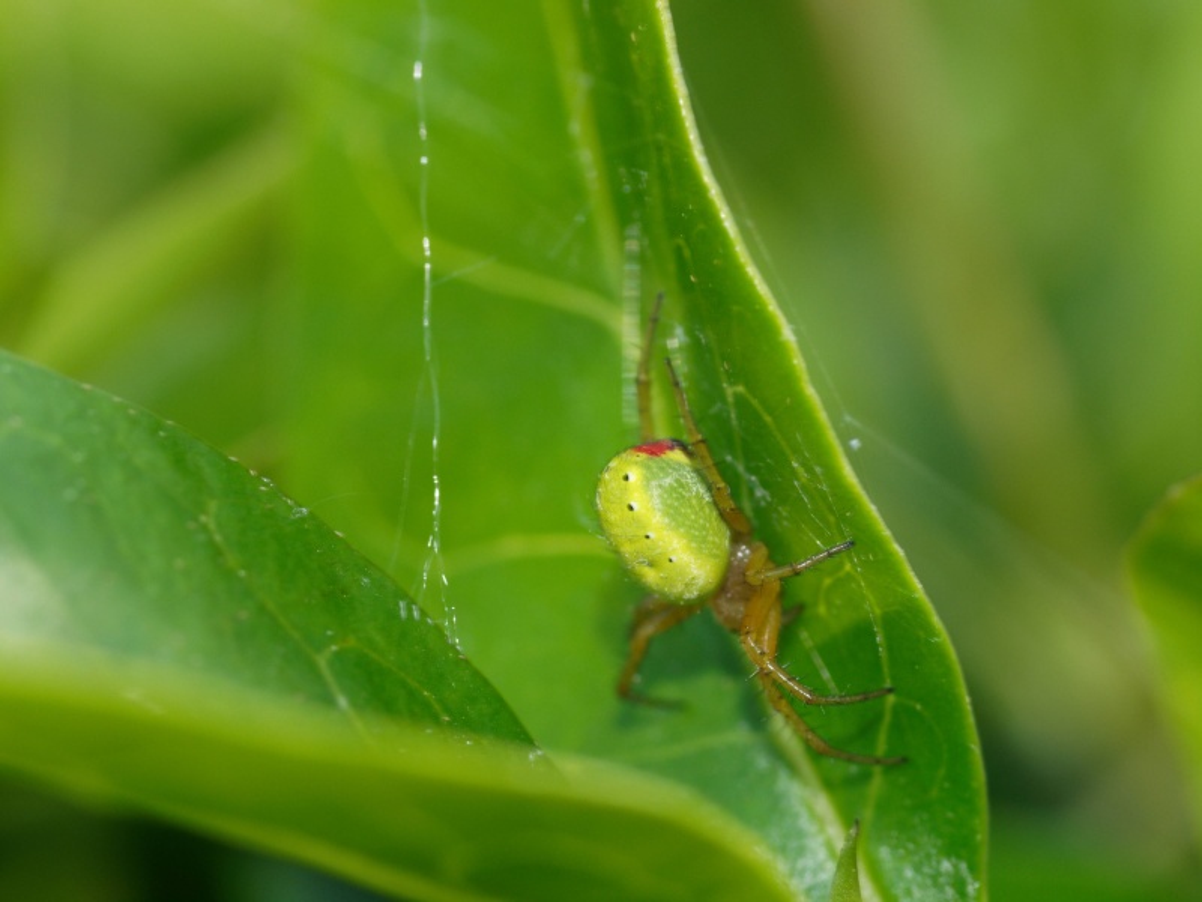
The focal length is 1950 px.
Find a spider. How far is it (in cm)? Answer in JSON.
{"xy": [700, 556], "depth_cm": 5.4}
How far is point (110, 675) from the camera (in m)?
0.035
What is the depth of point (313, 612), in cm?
4.2
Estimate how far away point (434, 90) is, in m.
0.055
